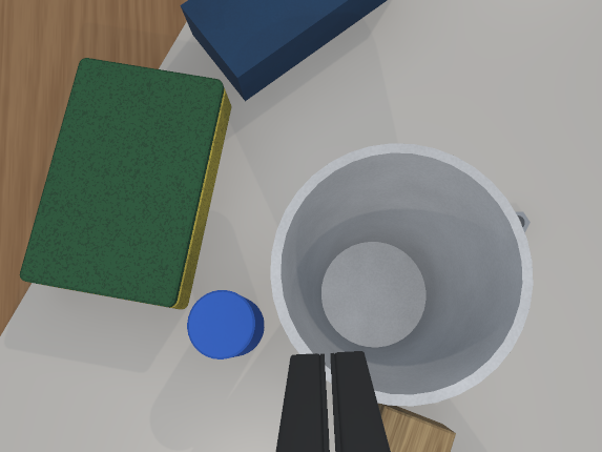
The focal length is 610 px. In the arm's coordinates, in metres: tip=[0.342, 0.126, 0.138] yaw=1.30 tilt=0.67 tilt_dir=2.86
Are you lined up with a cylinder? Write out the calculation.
Cylinder: pixel (225, 325)
Where the gripper would land if lowered straight down: (327, 370)
Gap right in the picture ≈ -0.038 m
Gap up in the picture ≈ 0.016 m
Picture right, in the arm's axes = (cos(yaw), sin(yaw)) = (cos(1.30), sin(1.30)) = (0.267, 0.964)
Picture up, in the arm's axes = (-sin(yaw), cos(yaw)) = (-0.964, 0.267)
Move = gap right × picture right + gap up × picture up = -0.038 × (0.267, 0.964) + 0.016 × (-0.964, 0.267) = (-0.026, -0.032) m
Target = tip + move = (0.342, 0.126) + (-0.026, -0.032) = (0.316, 0.094) m
Length of the move = √((-0.026)² + (-0.032)²) = 0.041 m
Lined up (within 0.02 m)? 0.041 ≥ 0.02, so no
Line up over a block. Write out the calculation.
Block: pixel (287, 7)
Where the gripper would land if lowered straight down: (327, 370)
Gap right in the picture ≈ -0.009 m
Gap up in the picture ≈ 0.155 m
Picture right, in the arm's axes = (cos(yaw), sin(yaw)) = (cos(1.30), sin(1.30)) = (0.267, 0.964)
Picture up, in the arm's axes = (-sin(yaw), cos(yaw)) = (-0.964, 0.267)
Move = gap right × picture right + gap up × picture up = -0.009 × (0.267, 0.964) + 0.155 × (-0.964, 0.267) = (-0.152, 0.033) m
Target = tip + move = (0.342, 0.126) + (-0.152, 0.033) = (0.190, 0.159) m
Length of the move = √((-0.152)² + 0.033²) = 0.156 m
Lined up already (within 0.02 m)? 0.156 ≥ 0.02, so no
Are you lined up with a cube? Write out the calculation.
Cube: pixel (414, 431)
Where the gripper would land if lowered straight down: (327, 370)
Gap right in the picture ≈ 0.033 m
Gap up in the picture ≈ -0.028 m
Picture right, in the arm's axes = (cos(yaw), sin(yaw)) = (cos(1.30), sin(1.30)) = (0.267, 0.964)
Picture up, in the arm's axes = (-sin(yaw), cos(yaw)) = (-0.964, 0.267)
Move = gap right × picture right + gap up × picture up = 0.033 × (0.267, 0.964) + (-0.028) × (-0.964, 0.267) = (0.036, 0.024) m
Target = tip + move = (0.342, 0.126) + (0.036, 0.024) = (0.378, 0.150) m
Length of the move = √(0.036² + 0.024²) = 0.043 m
Lined up (within 0.02 m)? 0.043 ≥ 0.02, so no
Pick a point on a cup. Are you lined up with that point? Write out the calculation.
Cup: pixel (403, 270)
Where the gripper would land if lowered straight down: (327, 370)
Gap right in the picture ≈ 0.038 m
Gap up in the picture ≈ 0.036 m
Picture right, in the arm's axes = (cos(yaw), sin(yaw)) = (cos(1.30), sin(1.30)) = (0.267, 0.964)
Picture up, in the arm's axes = (-sin(yaw), cos(yaw)) = (-0.964, 0.267)
Move = gap right × picture right + gap up × picture up = 0.038 × (0.267, 0.964) + 0.036 × (-0.964, 0.267) = (-0.025, 0.046) m
Target = tip + move = (0.342, 0.126) + (-0.025, 0.046) = (0.317, 0.172) m
Length of the move = √((-0.025)² + 0.046²) = 0.052 m
Lined up (within 0.02 m)? 0.052 ≥ 0.02, so no
